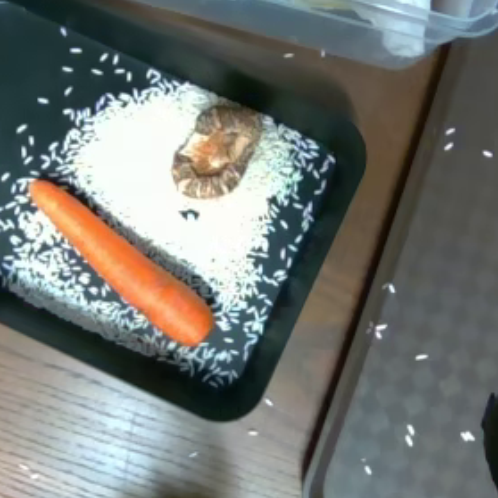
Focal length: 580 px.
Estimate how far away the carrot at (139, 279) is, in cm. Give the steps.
Actual span ≈ 13.7 cm
Edge pixels: (30, 187), (205, 335)
Apparent span = √((205 − 30)² + (335 − 187)²) = 229 px
Distance = focal length × actual span ÷ apparent span = 580 × 13.7 ÷ 229 = 34.7 cm
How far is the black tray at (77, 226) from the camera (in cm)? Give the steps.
Actual span ≈ 20.4 cm
Edge pixels: (29, 333), (164, 36)
Apparent span = √((164 − 29)² + (333 − 36)²) = 326 px
Distance = focal length × actual span ÷ apparent span = 580 × 20.4 ÷ 326 = 36.3 cm
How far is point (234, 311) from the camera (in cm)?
35.8
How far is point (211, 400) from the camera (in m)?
0.353
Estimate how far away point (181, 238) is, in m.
0.360
